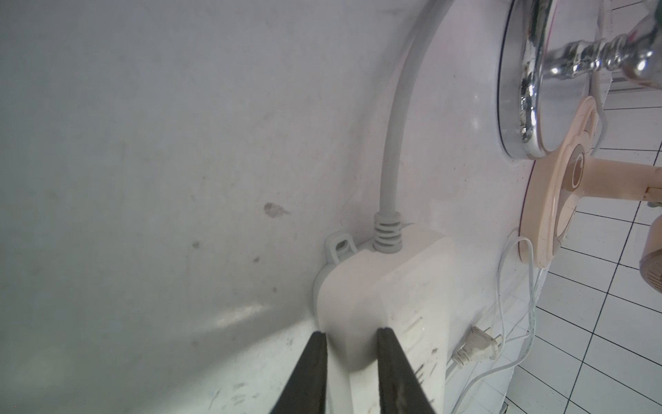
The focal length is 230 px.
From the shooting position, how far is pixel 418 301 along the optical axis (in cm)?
10.2

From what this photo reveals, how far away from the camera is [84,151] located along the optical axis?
49 millimetres

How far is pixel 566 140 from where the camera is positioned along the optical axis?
232 mm

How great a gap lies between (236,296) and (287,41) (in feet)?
0.250

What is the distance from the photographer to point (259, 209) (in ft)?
0.245

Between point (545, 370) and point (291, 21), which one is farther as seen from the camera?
point (545, 370)

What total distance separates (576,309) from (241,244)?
0.718 metres

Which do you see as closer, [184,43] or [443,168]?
[184,43]

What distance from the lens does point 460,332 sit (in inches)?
9.13

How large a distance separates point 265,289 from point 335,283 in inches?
1.01

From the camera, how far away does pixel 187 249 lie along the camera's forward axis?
0.065 meters

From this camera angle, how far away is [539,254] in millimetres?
268

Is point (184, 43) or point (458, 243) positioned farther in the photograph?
point (458, 243)

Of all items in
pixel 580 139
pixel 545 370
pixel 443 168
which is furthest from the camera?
pixel 545 370

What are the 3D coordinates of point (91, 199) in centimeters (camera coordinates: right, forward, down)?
(-5.5, 5.1, -0.1)

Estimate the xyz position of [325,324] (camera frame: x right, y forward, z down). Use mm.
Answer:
(-5, 87, 41)

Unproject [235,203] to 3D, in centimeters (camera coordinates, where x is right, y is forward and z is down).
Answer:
(-3.1, 7.0, -0.1)

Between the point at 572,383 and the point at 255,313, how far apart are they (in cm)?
75.8

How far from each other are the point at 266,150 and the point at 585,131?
360 mm

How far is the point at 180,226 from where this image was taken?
6.3cm

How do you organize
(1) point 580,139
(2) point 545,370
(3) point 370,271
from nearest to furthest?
1. (3) point 370,271
2. (1) point 580,139
3. (2) point 545,370

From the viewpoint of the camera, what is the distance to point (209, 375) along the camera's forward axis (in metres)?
0.079

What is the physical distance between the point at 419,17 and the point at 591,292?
2.198ft
